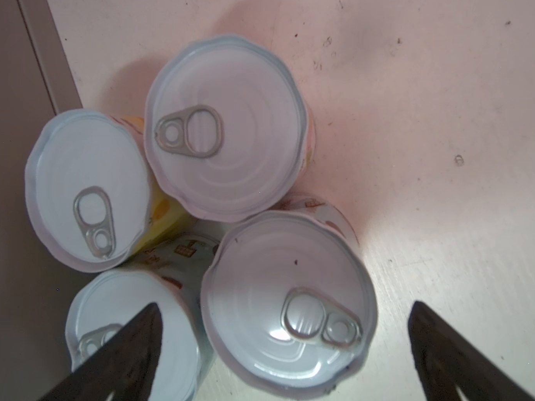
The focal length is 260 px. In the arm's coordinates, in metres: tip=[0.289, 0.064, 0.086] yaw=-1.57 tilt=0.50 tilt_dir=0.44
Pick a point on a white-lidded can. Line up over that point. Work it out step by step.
White-lidded can: at (289, 308)
Where the gripper would land: (286, 295)
Gap right in the picture ≈ 0.001 m
Gap up in the picture ≈ -0.005 m
Picture right, in the arm's axes = (cos(yaw), sin(yaw)) = (cos(-1.57), sin(-1.57)) = (0.001, -1.000)
Picture up, in the arm's axes = (-sin(yaw), cos(yaw)) = (1.000, 0.001)
Move = gap right * picture right + gap up * picture up = 0.001 * (0.001, -1.000) + (-0.005) * (1.000, 0.001) = (-0.005, -0.001) m
Goal = tip + move = (0.289, 0.064) + (-0.005, -0.001) = (0.284, 0.063) m
Distance to move = sqrt((-0.005)^2 + (-0.001)^2) = 0.005 m
Lined up already (within 0.02 m)? 0.005 < 0.02, so yes
